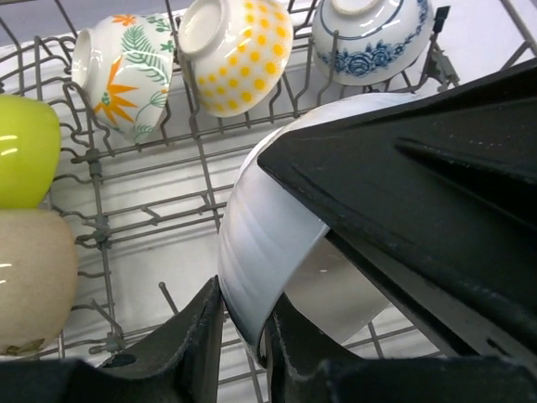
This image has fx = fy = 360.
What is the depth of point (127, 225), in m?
0.351
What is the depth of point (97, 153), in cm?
35.9
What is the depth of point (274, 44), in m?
0.298
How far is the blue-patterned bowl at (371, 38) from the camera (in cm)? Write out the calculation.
Physical size ~ 10.1 cm
Edge pixels: (314, 43), (426, 43)
Size in pixels = 426 - 314 = 112 px
Depth = focal length * physical size / size in pixels = 360 * 10.1 / 112 = 32.5 cm
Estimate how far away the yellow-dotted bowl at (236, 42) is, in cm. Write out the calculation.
Physical size ~ 9.0 cm
Edge pixels: (182, 58), (288, 58)
Size in pixels = 288 - 182 = 106 px
Depth = focal length * physical size / size in pixels = 360 * 9.0 / 106 = 30.6 cm
